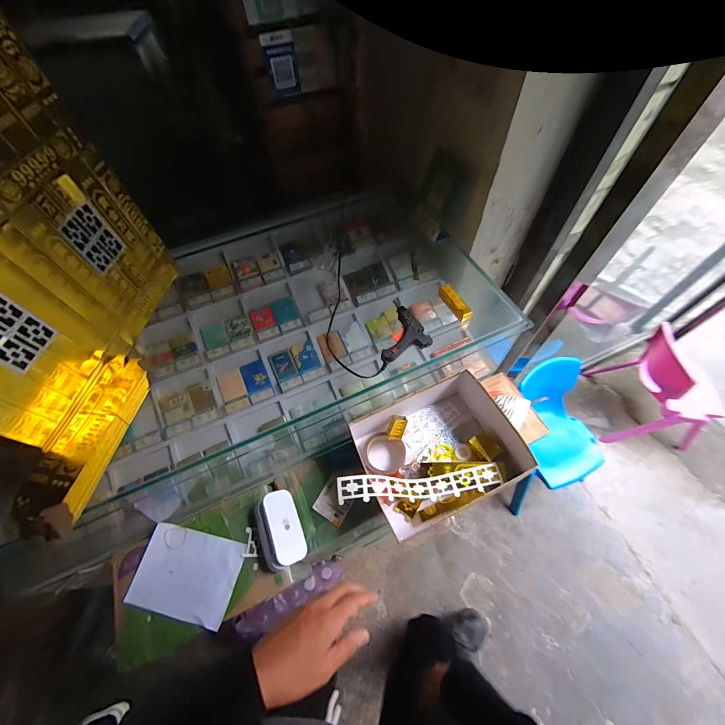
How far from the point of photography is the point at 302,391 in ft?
2.532

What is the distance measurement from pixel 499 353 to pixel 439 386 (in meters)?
0.173

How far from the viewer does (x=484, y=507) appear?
1.182 metres

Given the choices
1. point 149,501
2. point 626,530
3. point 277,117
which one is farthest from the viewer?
point 626,530

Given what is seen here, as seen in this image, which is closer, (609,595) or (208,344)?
(208,344)

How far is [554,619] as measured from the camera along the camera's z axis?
3.408ft

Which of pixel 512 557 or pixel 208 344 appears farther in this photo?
pixel 512 557

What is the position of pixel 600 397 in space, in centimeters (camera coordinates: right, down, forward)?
(108.4, 15.8, 143.0)

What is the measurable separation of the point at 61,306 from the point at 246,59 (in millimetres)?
704

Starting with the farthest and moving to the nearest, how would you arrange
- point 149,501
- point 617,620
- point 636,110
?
1. point 617,620
2. point 149,501
3. point 636,110

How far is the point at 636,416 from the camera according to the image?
4.628 ft

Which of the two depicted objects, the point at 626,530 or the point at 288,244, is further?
the point at 626,530

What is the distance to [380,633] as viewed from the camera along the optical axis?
1.056 m

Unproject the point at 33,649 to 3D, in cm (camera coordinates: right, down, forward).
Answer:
(-110.1, 95.8, 105.0)

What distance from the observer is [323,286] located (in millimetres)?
834

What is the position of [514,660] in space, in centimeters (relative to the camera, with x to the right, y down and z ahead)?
(47.0, 92.1, 97.2)

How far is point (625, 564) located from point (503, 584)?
1.395 feet

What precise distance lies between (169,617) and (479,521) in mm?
988

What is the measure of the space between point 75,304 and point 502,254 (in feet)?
3.076

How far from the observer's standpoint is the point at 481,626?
0.960 meters

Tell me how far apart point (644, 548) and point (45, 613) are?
204.6 cm

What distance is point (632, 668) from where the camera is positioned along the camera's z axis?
958 mm

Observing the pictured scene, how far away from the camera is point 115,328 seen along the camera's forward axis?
627 millimetres
